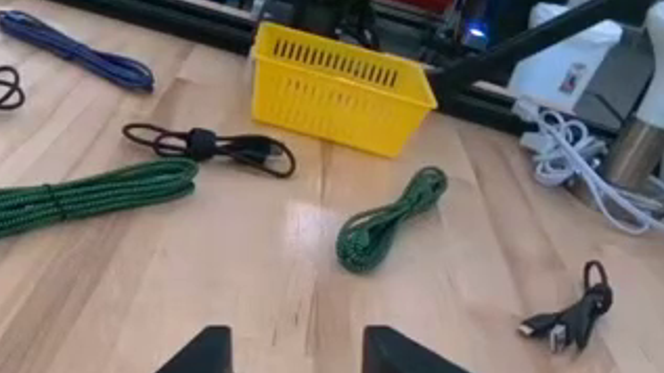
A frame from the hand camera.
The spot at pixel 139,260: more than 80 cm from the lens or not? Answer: Nope
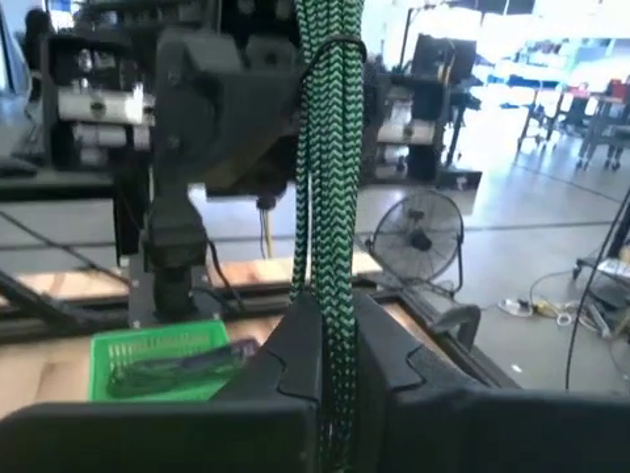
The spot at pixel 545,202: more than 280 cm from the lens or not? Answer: Yep
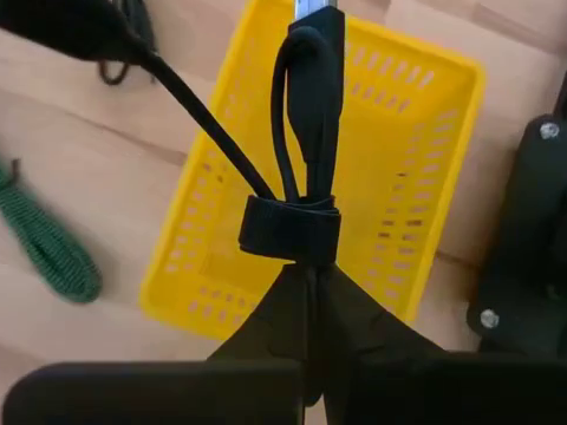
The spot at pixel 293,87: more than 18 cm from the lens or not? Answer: Nope
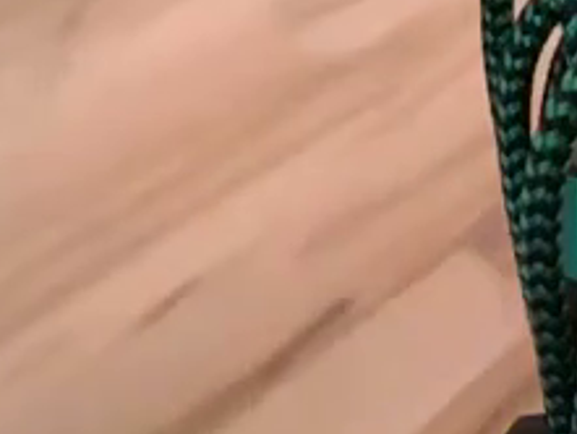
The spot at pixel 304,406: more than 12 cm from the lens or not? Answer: Yep
